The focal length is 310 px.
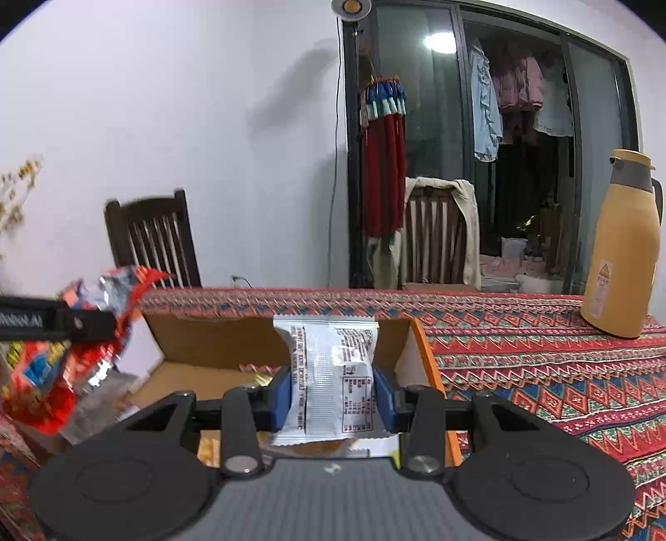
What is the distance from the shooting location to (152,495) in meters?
0.040

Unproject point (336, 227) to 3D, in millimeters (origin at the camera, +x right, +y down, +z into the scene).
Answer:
(13, -437, 1821)

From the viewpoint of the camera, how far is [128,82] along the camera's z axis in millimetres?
647

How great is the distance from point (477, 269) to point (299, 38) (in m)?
1.727

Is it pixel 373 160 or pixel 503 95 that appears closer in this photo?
pixel 373 160

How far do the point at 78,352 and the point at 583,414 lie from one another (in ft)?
1.371

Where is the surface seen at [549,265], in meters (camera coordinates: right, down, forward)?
(2.515, -0.412, 2.968)

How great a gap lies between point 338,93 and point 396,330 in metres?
1.742

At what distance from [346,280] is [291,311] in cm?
146.2

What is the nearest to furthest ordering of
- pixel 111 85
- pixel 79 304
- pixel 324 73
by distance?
pixel 79 304 < pixel 111 85 < pixel 324 73

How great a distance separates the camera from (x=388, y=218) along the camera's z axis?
4.489ft

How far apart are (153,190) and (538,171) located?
3.765m

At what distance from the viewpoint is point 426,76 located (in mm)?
1520

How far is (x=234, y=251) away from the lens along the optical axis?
1.605 meters

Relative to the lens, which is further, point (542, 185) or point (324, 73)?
point (542, 185)

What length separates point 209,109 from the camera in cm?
117.5

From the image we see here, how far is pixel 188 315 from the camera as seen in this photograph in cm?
32.9

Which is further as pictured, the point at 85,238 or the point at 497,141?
the point at 497,141

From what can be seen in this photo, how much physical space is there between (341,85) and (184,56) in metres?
0.947

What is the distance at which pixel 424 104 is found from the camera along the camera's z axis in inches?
62.63

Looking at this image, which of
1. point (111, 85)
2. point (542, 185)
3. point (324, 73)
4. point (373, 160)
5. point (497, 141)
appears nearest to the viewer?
point (111, 85)

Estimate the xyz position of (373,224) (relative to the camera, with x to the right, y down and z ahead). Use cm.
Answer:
(18.3, -35.6, 140.8)

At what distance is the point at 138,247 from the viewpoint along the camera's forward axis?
0.832 meters
